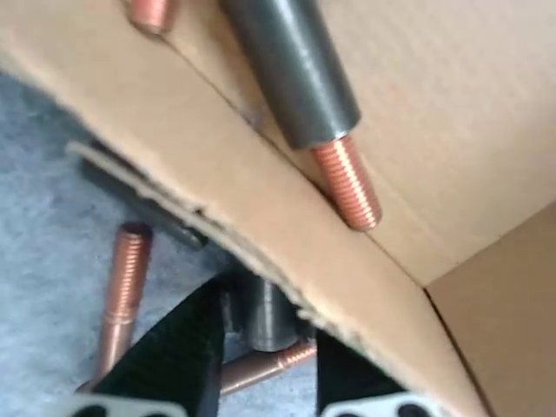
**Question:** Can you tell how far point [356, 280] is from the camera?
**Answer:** 2.9 in.

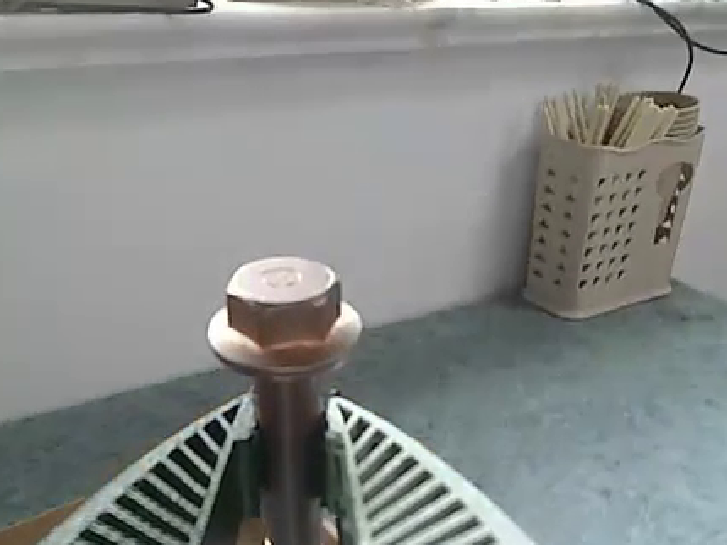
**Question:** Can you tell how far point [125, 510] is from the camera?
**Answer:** 3.9 in.

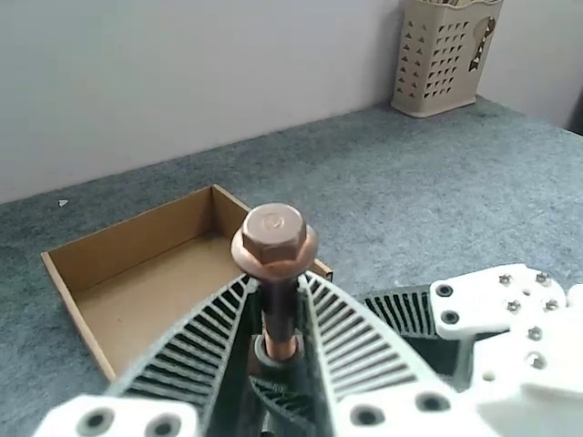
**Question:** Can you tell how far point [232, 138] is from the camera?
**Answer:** 21.2 in.

